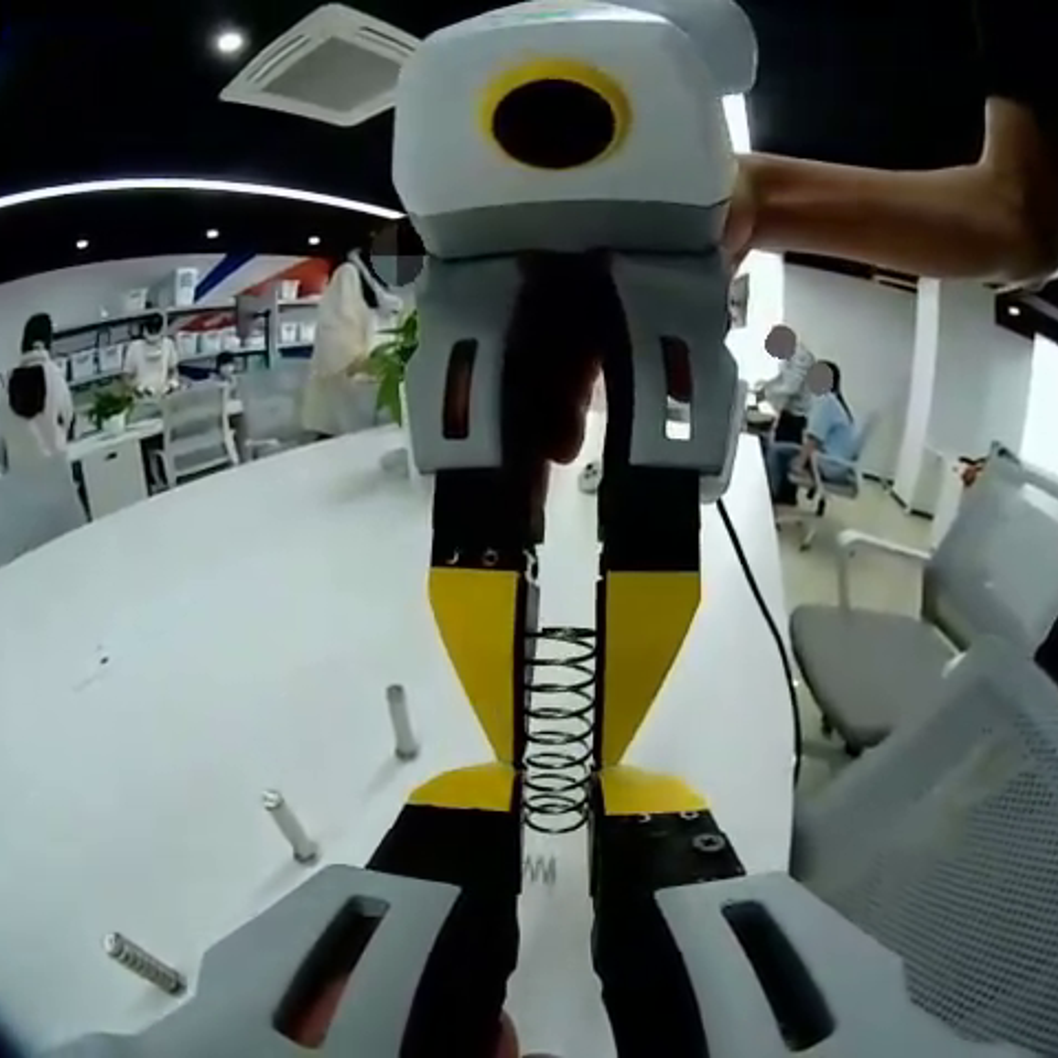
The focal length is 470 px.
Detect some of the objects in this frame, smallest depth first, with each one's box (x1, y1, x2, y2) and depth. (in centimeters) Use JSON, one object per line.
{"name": "silver metal bolt", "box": [262, 789, 320, 864], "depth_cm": 18.5}
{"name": "silver metal bolt", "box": [386, 683, 419, 763], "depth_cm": 27.1}
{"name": "green potted plant", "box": [361, 309, 419, 425], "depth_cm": 70.1}
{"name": "gray mesh office chair", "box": [156, 384, 240, 487], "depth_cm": 212.8}
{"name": "gray mesh office chair", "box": [778, 412, 879, 551], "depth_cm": 242.6}

